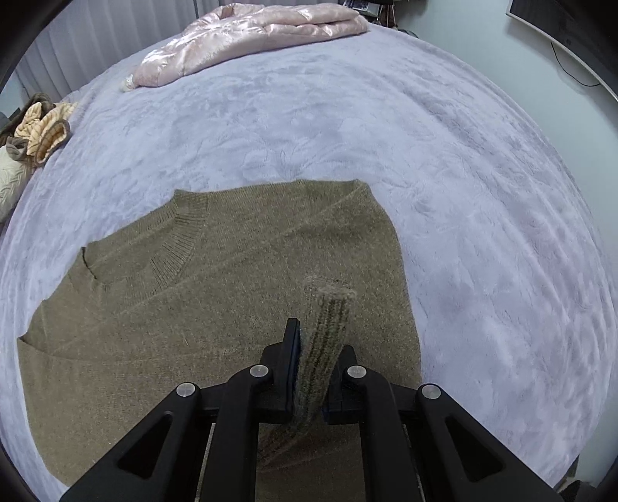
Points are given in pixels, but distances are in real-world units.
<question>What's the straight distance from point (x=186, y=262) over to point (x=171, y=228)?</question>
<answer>Approx. 3.8 cm.</answer>
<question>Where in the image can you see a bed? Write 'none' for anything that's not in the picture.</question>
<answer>(x=483, y=193)</answer>
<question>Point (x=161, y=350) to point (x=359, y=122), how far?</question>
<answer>Approx. 27.1 cm.</answer>
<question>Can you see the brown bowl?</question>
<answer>Nope.</answer>
